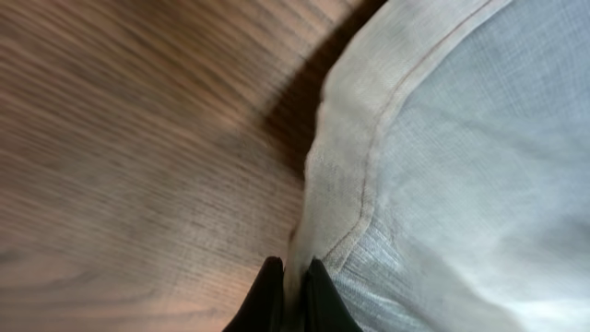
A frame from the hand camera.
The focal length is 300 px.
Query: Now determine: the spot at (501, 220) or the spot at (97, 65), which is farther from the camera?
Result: The spot at (501, 220)
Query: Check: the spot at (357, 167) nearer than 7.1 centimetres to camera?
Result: Nope
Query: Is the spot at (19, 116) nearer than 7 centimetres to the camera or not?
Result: Nope
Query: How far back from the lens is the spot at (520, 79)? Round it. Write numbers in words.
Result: Twelve centimetres
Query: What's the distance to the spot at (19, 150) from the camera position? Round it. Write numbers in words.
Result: Eleven centimetres
